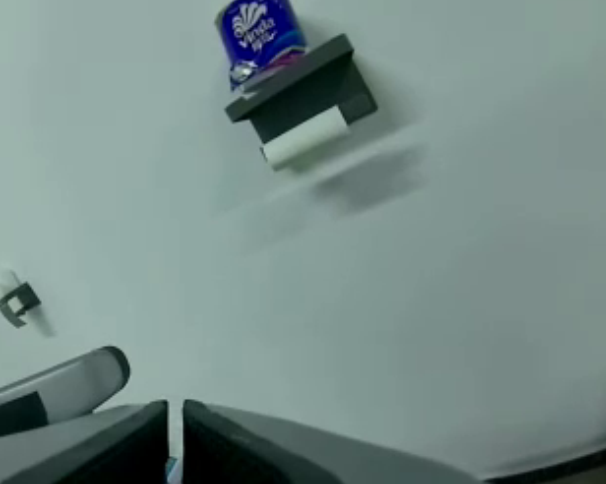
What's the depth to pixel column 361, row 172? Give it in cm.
45.6 cm
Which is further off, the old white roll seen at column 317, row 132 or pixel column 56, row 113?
pixel column 56, row 113
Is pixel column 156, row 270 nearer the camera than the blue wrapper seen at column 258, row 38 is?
no
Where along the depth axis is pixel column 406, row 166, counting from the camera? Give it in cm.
44.4 cm
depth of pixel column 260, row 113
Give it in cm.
43.4 cm
